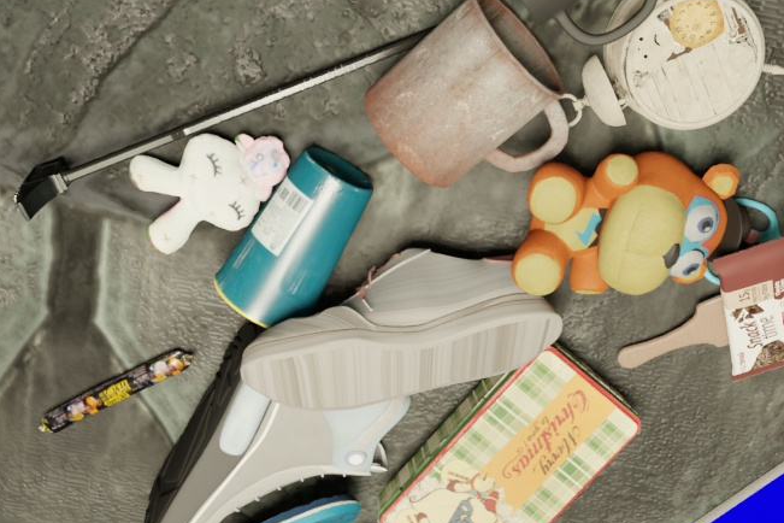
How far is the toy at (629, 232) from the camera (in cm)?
78.3
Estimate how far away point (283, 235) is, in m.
0.77
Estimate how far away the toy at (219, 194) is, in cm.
80.8
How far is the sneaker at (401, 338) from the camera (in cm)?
81.2
